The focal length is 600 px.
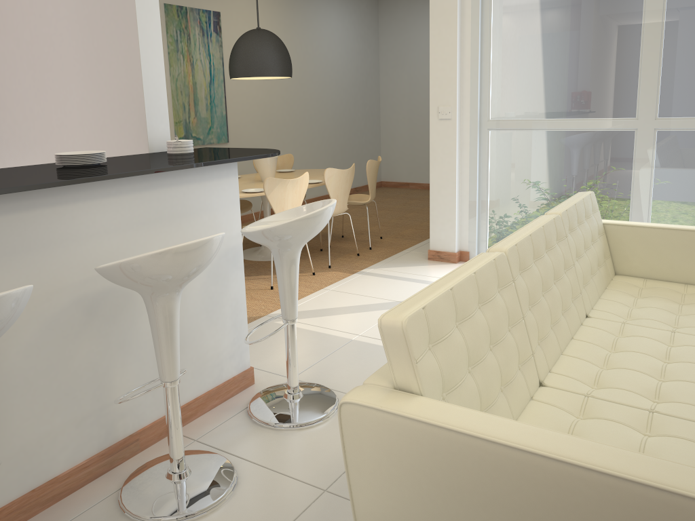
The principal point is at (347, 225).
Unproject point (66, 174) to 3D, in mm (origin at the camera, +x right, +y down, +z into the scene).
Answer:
(-1060, -190, 2269)

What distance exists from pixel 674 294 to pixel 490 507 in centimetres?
224

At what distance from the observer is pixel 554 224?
2648 mm

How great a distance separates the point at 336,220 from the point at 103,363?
5.31m

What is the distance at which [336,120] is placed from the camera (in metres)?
9.20

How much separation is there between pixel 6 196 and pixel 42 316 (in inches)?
17.8

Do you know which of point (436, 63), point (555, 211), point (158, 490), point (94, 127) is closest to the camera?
point (158, 490)

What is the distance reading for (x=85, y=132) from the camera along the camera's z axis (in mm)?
3539

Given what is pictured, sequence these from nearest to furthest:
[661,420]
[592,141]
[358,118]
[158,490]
1. [661,420]
2. [158,490]
3. [592,141]
4. [358,118]

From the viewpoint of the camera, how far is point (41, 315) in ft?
7.10

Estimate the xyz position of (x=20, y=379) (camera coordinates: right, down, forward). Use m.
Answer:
(-1.15, 0.55, 2.12)

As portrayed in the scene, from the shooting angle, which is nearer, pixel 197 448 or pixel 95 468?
pixel 95 468

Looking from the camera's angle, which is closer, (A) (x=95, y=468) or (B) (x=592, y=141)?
(A) (x=95, y=468)

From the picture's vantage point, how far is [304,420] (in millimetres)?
2746

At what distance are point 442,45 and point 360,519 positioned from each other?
4.36 meters

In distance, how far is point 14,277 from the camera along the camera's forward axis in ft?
6.79

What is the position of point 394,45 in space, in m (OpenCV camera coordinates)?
(0.78, -2.98, 9.94)

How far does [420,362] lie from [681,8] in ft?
13.3

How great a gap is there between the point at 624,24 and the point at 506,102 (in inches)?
40.9

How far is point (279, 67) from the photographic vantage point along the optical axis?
547cm

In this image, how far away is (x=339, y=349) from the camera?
360 cm

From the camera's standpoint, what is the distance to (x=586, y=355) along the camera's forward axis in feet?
7.77

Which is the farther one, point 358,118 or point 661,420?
point 358,118
